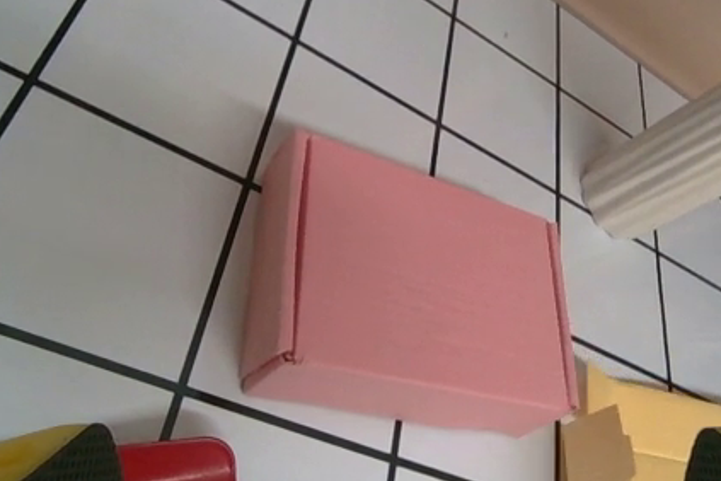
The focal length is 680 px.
Prompt: So how far away from us is the paper box seen at 655,480 in this picture?
Response: ~384 millimetres.

Prompt: How much further along its pointing direction must the tool tip go to reach the level of the shut pink box seen at 406,294?
Response: ~172 millimetres.

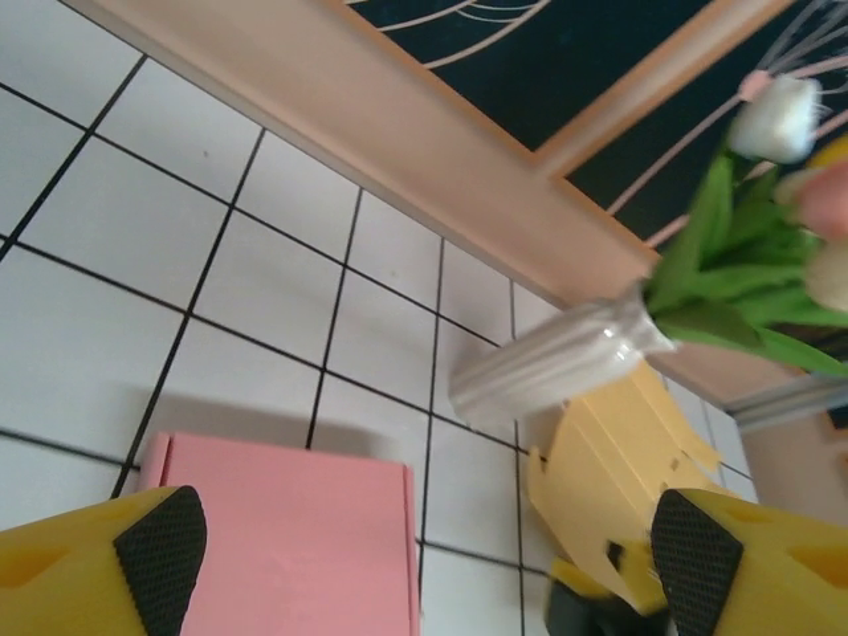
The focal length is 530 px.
Prompt: So how far away from us is the pink box seen at 292,543 in this picture?
Response: ~271 millimetres.

Prompt: How much further along its pointing direction must the tool tip go to reach the level of the vase seen at 557,365?
Response: ~247 millimetres.

